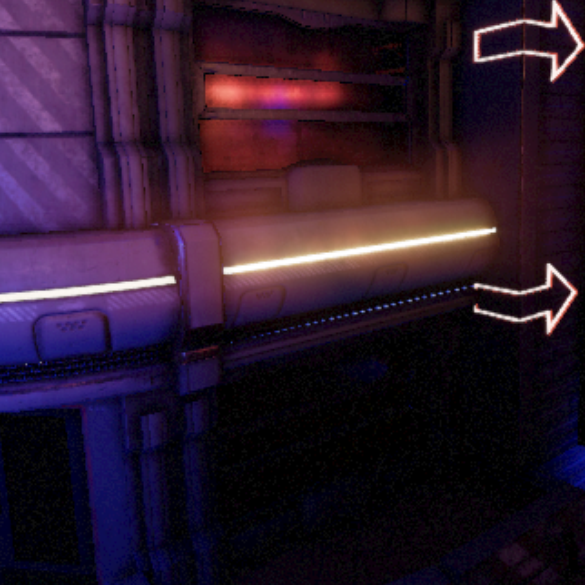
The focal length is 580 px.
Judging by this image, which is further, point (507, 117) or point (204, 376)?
point (507, 117)

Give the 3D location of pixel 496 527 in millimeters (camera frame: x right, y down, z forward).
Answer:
(2502, 2808, 7158)

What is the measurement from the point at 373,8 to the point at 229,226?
13.5ft

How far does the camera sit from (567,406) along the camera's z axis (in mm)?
9925

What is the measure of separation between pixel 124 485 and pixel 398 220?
461cm

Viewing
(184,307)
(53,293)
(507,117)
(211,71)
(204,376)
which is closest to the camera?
(53,293)

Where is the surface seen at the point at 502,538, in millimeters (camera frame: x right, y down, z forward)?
(2494, 2855, 6959)

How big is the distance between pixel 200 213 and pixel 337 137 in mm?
2583

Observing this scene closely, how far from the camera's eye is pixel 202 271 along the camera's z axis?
232 inches

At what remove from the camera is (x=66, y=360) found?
6.06m

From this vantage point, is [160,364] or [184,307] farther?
[160,364]

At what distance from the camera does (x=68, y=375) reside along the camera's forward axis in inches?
240

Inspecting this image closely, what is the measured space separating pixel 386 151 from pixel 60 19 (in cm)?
477

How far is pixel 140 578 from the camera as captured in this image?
6.79m

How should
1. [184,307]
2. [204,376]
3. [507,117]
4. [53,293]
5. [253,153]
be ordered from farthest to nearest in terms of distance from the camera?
[507,117], [253,153], [204,376], [184,307], [53,293]

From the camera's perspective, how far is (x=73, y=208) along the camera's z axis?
247 inches

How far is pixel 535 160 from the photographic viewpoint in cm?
810

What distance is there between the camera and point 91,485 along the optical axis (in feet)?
23.5

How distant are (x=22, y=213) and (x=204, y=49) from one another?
2817 mm

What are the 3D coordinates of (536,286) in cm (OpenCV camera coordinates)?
(387, -14, 894)

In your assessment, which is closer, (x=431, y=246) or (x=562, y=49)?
(x=431, y=246)

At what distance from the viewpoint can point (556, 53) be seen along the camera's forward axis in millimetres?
8372

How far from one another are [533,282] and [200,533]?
18.8 feet
